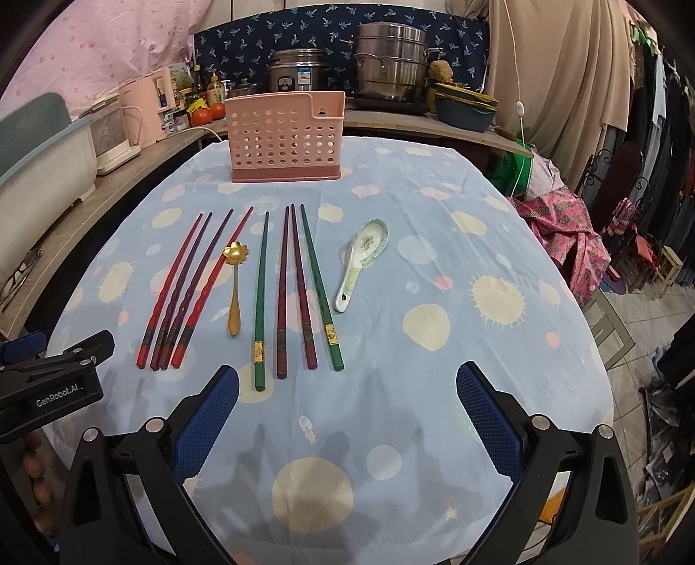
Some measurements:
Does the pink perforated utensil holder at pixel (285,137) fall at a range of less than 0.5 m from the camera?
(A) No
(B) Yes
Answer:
B
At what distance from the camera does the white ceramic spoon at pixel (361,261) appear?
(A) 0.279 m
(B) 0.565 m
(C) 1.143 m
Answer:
A
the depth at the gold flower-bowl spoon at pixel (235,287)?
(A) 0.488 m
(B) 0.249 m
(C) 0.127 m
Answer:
B
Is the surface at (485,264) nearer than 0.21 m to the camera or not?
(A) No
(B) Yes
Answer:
A
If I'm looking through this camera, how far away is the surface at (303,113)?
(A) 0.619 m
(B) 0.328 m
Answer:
B
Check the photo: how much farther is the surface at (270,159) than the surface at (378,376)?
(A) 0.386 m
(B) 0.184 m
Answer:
B
